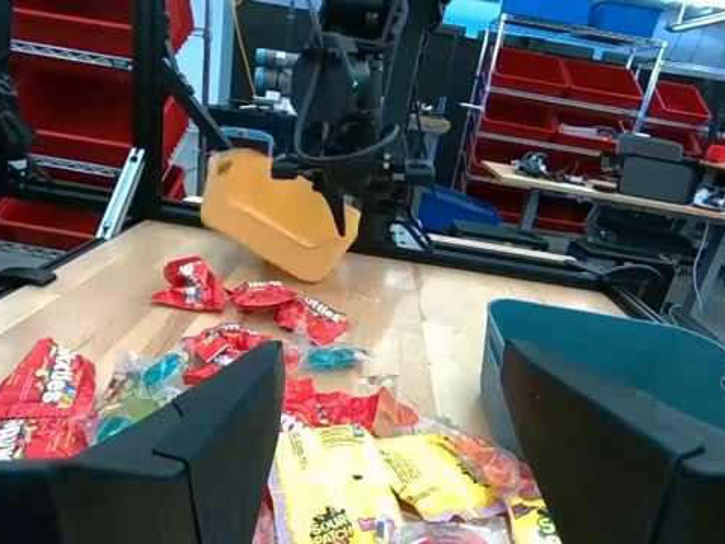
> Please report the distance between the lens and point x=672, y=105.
3.418 m
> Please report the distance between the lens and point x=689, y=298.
3.247 m
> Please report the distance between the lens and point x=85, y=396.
0.332 m
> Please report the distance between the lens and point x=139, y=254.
0.618 m
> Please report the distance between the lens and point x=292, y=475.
0.282 m
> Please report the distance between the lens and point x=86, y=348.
0.404 m
